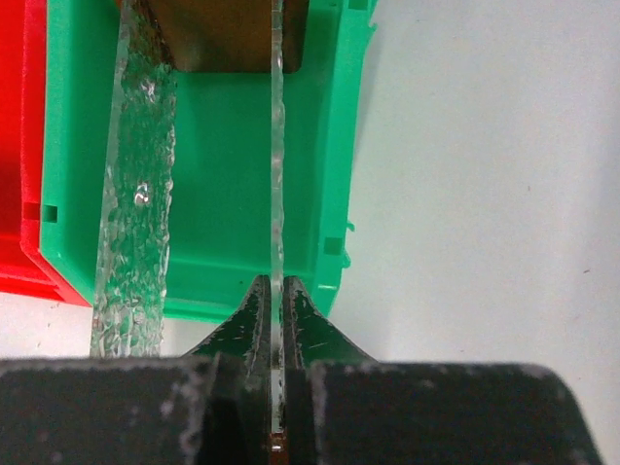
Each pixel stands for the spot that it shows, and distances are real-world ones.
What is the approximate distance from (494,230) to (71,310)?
25.4 cm

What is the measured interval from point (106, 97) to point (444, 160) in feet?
0.565

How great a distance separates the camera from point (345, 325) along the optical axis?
24.5 centimetres

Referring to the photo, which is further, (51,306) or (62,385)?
(51,306)

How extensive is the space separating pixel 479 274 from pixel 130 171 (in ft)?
0.617

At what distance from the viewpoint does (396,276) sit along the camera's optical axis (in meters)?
0.240

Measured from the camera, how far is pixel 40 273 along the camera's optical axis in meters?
0.199

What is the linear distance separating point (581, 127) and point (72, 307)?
1.005 feet

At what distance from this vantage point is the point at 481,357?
0.245 meters

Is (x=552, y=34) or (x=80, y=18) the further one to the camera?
(x=552, y=34)

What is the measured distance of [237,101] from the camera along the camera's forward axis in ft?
0.735

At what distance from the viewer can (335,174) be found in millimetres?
158

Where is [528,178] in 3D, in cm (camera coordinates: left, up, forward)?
(-11.6, 2.9, 23.2)

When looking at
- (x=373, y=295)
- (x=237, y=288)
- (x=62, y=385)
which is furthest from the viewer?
(x=373, y=295)

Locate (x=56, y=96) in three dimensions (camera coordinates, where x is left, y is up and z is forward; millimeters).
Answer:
(97, 52, 153)

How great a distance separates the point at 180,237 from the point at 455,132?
0.161 m

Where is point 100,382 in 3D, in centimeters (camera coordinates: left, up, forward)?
(1.7, -1.2, 3.3)

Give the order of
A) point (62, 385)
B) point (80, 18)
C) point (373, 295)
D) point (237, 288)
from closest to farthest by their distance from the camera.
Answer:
point (62, 385), point (80, 18), point (237, 288), point (373, 295)

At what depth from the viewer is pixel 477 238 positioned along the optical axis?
23.6 cm

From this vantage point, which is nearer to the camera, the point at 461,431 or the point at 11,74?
the point at 461,431

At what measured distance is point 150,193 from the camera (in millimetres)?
178

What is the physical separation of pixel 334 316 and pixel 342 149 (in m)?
0.118

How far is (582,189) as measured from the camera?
0.232 metres
